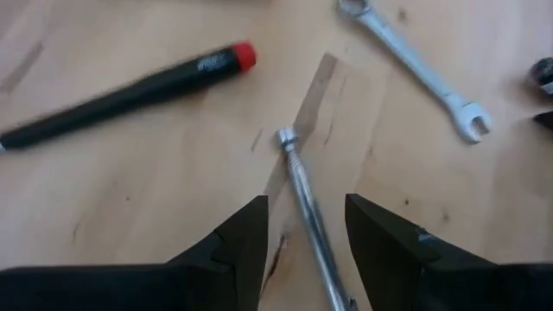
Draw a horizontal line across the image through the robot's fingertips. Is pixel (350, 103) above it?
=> yes
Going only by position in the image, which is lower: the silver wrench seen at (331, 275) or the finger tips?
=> the silver wrench seen at (331, 275)
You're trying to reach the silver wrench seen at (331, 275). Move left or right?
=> right
